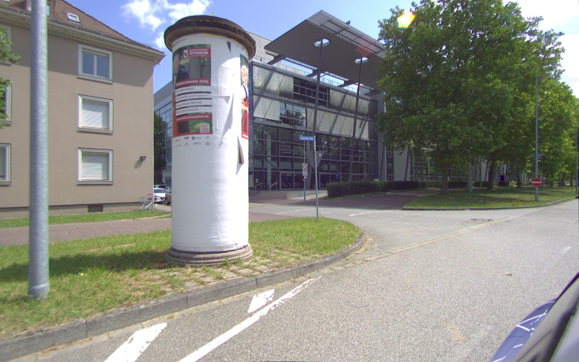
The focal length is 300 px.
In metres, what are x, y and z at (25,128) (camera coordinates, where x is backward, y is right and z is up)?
(-15.87, -13.77, 2.52)

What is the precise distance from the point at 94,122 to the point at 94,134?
72cm

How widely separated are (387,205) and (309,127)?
25638 millimetres

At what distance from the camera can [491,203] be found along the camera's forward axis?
19.0m

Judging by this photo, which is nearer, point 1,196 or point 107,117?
point 1,196

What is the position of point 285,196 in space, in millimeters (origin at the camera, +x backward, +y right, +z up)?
(-33052, -57, -2021)

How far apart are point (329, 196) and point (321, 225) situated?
19.9 m

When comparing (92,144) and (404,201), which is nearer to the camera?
(92,144)

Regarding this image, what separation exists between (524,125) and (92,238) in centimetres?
2823

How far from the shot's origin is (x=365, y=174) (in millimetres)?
53381

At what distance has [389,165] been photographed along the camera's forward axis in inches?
2190

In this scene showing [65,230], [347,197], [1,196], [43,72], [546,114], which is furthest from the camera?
[347,197]

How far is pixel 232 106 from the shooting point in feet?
17.0

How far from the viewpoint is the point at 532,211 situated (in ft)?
47.8

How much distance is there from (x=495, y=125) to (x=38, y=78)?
29.7 metres

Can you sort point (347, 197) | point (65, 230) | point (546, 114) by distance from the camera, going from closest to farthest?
point (65, 230)
point (546, 114)
point (347, 197)

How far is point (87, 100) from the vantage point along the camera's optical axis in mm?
17807

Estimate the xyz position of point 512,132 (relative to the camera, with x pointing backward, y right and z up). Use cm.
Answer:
(-2330, 1763, 334)

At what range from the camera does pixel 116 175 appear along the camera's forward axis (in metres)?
18.5

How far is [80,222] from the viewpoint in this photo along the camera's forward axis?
12.0 meters

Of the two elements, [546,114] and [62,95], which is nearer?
[62,95]

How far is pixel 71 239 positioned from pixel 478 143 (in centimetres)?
2493

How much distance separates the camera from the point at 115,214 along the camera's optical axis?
50.5 feet
